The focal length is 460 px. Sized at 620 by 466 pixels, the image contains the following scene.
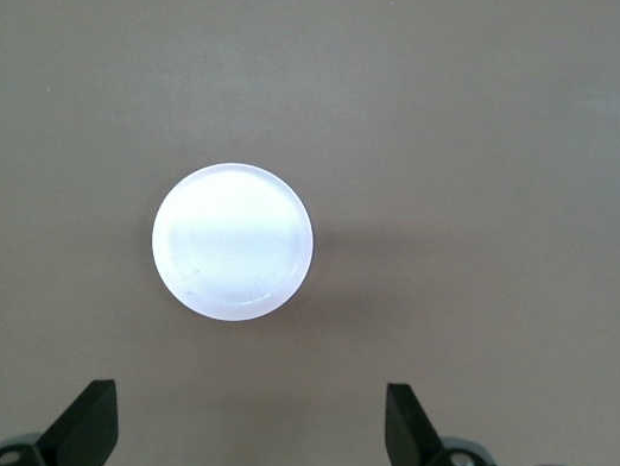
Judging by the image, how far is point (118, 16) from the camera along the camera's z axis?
49.7cm

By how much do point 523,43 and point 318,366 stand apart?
0.456 meters

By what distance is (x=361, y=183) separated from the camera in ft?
1.801

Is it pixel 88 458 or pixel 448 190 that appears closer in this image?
pixel 88 458

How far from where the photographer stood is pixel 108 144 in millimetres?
517

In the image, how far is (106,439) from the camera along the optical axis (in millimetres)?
140

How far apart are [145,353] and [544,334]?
50.1 centimetres

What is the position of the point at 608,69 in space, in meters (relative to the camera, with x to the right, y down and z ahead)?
(0.352, -0.193, 0.554)

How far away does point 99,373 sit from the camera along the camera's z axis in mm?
556

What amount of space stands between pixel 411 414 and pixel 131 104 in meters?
0.491

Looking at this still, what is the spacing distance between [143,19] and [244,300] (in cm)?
34.2

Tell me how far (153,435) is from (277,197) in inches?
13.37

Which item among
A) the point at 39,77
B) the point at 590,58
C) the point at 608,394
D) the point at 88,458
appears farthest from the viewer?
the point at 608,394

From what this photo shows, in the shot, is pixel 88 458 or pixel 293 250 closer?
pixel 88 458

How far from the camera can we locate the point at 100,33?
0.498m

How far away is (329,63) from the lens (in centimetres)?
52.5

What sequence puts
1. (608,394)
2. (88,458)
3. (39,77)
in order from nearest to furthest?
(88,458), (39,77), (608,394)

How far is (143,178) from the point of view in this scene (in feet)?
1.727

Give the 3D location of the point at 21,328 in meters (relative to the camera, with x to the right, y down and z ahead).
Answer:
(-0.351, 0.117, 0.539)

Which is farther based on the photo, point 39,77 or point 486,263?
point 486,263

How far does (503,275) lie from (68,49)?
1.899 feet

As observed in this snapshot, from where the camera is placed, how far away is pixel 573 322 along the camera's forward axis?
0.598 metres

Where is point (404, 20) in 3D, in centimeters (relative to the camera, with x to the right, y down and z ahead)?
(10.7, -24.2, 52.5)
